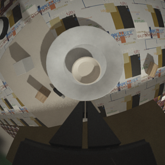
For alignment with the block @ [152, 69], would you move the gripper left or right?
Easy: right.
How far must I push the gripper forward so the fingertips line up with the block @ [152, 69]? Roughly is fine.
The block @ [152, 69]: 4 in.
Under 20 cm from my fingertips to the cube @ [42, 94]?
yes
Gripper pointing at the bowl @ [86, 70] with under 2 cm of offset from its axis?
yes
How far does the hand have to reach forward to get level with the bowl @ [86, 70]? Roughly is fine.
About 5 in, forward only.
